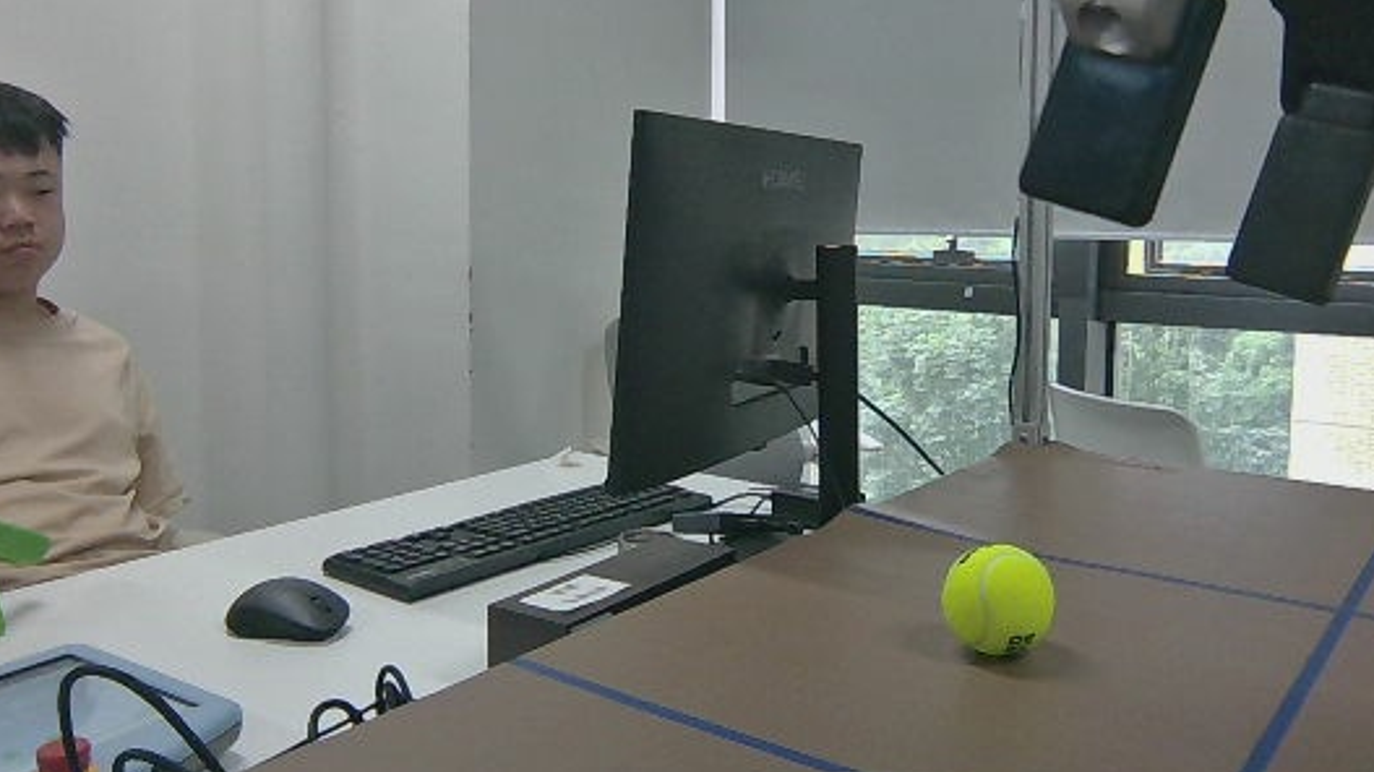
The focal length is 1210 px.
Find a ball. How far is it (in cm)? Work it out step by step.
Position in the image: (1002, 593)
Opposite edges: (942, 601), (1054, 601)
Span in the image = 1054 - 942 = 112 px
Actual span ≈ 6.8 cm
Distance from the camera = focal length × actual span / span in the image = 1210 × 6.8 / 112 = 73.5 cm
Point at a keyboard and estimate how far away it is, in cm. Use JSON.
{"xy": [457, 554], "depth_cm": 121.1}
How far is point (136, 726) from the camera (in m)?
0.80
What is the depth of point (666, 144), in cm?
98.6
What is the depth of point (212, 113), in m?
2.36
